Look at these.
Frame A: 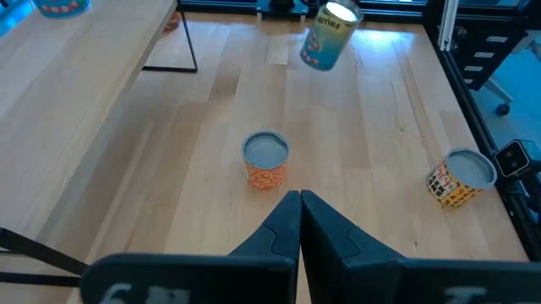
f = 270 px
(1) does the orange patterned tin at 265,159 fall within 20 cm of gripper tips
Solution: No
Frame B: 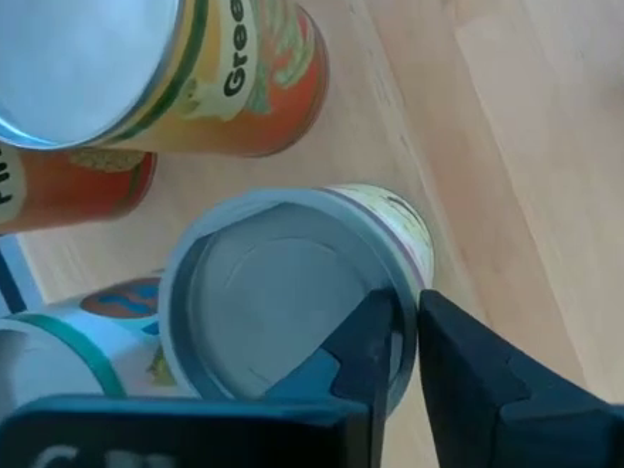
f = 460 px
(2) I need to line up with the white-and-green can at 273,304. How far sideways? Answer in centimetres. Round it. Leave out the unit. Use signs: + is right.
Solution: -3
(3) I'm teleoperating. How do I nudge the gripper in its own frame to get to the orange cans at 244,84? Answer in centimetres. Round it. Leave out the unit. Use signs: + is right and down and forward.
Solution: [-4, -5, 3]
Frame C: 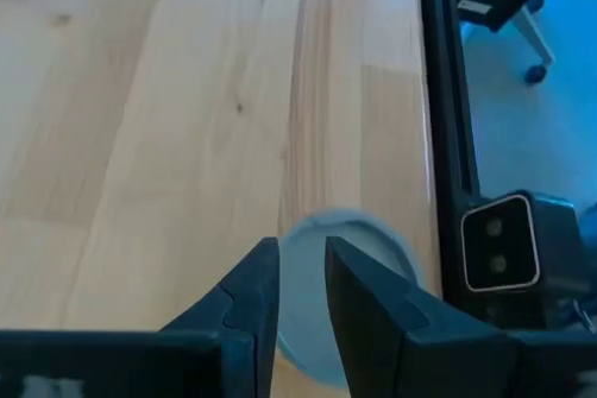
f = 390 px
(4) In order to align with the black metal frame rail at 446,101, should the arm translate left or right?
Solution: right
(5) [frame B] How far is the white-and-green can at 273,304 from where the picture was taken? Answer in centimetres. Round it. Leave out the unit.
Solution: 12
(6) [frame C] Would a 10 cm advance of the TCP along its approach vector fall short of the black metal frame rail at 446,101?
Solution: Yes
